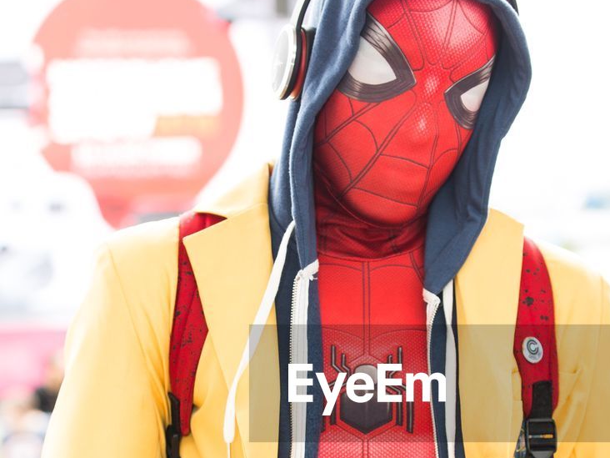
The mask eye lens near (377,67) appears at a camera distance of 1.245 meters.
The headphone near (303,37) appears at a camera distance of 1.277 meters.
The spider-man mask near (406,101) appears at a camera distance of 1.252 meters.
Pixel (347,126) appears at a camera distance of 1.270 meters.
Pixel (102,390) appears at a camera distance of 1.195 meters.
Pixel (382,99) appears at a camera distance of 1.255 meters.
